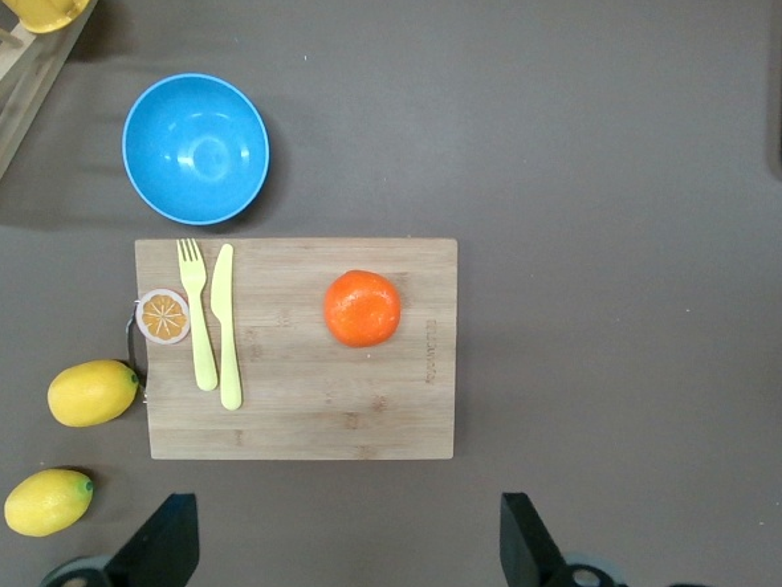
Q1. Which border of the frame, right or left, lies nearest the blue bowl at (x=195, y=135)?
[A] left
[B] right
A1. [A]

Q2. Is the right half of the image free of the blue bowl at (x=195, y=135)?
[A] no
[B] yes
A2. [B]

